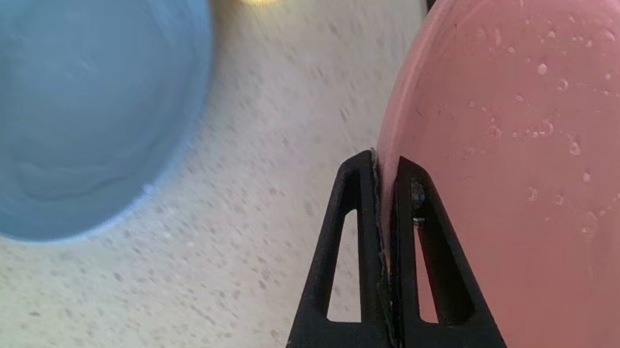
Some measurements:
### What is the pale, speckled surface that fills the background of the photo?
It appears to be a countertop.

### How long would a straight line from the grey-blue plate at (61, 77) to pixel (527, 176) be?
26.9cm

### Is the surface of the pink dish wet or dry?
It is wet, with water droplets on it.

### The grey-blue plate at (61, 77) closer than pixel (527, 176)? Reply YES or NO.
NO

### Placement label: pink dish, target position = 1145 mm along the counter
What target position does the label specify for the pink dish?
The label specifies a target position of 1145 mm along the counter.

### Determine whether the wet salmon-pink plate at (568, 179) or pixel (295, 233) is closer to the camera.
the wet salmon-pink plate at (568, 179)

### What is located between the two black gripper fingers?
The rim of the pink dish.

### At what distance from the camera does pixel (74, 185) appear?
29.5cm

